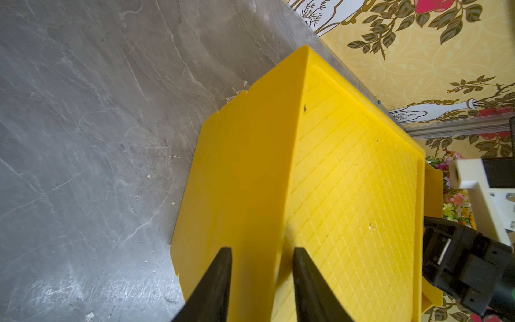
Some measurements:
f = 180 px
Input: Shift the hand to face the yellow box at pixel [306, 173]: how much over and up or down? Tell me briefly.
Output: Roughly 2.8 cm to the right and 3.3 cm up.
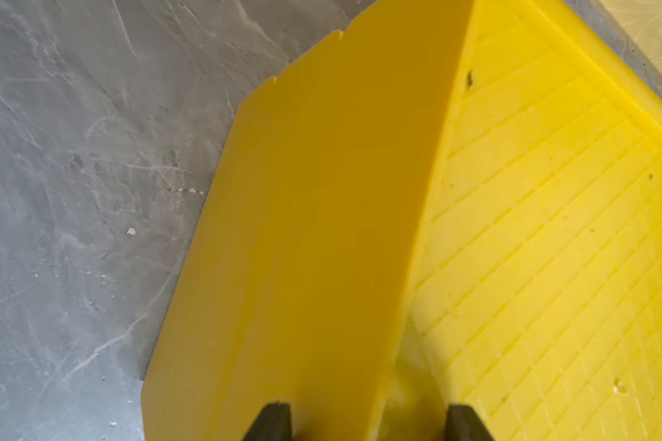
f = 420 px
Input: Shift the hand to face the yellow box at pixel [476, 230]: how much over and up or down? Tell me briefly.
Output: Roughly 2.9 cm to the right and 3.3 cm up.
